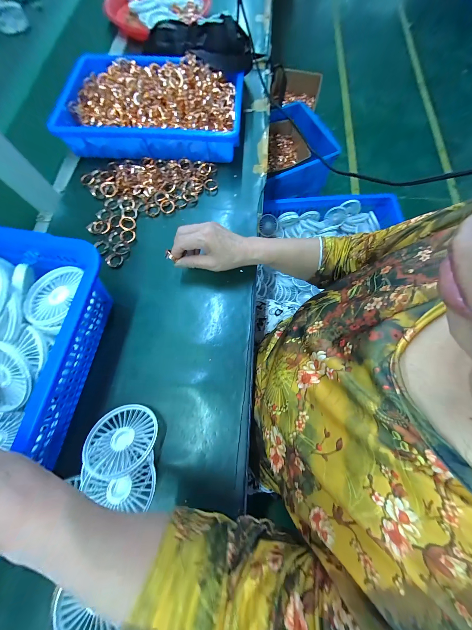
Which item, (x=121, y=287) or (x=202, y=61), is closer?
(x=121, y=287)

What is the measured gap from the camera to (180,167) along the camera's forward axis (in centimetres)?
43.0

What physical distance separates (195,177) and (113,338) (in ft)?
1.136

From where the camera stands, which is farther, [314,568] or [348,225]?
[348,225]

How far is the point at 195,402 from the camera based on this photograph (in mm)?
323

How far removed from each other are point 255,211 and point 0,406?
48.6 cm

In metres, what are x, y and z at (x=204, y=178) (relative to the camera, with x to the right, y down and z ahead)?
(-0.063, -0.275, 0.431)

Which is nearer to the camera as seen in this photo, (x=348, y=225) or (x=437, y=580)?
(x=437, y=580)

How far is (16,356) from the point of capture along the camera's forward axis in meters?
0.261

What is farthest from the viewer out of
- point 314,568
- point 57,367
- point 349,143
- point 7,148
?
point 349,143

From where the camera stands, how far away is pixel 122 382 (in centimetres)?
34.2

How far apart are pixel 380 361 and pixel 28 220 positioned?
23.82 inches

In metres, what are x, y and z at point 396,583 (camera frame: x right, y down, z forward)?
(0.088, 0.148, 0.117)

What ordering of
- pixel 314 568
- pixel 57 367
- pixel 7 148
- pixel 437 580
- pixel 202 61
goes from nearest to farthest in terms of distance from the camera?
1. pixel 437 580
2. pixel 314 568
3. pixel 57 367
4. pixel 7 148
5. pixel 202 61

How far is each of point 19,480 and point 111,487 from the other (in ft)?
0.443

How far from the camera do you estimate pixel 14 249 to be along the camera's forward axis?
0.294 metres

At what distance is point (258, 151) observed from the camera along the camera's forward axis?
0.471m

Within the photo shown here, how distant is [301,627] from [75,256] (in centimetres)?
41.2

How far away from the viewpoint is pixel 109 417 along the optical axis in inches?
12.01

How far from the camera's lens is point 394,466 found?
135mm

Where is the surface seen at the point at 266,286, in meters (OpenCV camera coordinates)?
(0.118, -0.113, 0.832)

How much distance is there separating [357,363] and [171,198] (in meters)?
0.426

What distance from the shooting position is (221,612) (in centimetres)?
17.3
